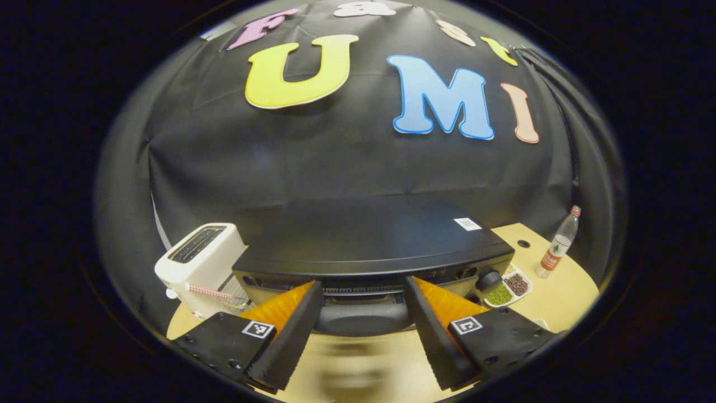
Prompt: What is the depth value of the spot at pixel (421, 118)? Use a full sentence.
Response: The scene depth at the spot at pixel (421, 118) is 40.2cm.

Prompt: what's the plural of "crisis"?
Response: The plural of "crisis" is "crises".

Prompt: What's the distance between the black electric oven seen at (368, 240) and the spot at pixel (230, 129)? Use a full sentence.
Response: Between the black electric oven seen at (368, 240) and the spot at pixel (230, 129), the distance is 49.8cm.

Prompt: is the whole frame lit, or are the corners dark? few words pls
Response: Corners dark, fisheye vignette

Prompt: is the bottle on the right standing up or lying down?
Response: It's standing upright on the table.

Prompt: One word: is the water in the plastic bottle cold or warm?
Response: Unknown

Prompt: Which lies at a shorter distance from the camera: the spot at pixel (483, 294) or the spot at pixel (227, 225)? Use a full sentence.
Response: In the depth comparison of the spot at pixel (483, 294) and the spot at pixel (227, 225), the closer one is the spot at pixel (483, 294).

Prompt: Estimate the distance from the camera to the black electric oven seen at (368, 240). Use a full sentence.
Response: The camera sees the black electric oven seen at (368, 240) at a depth of 21.0cm.

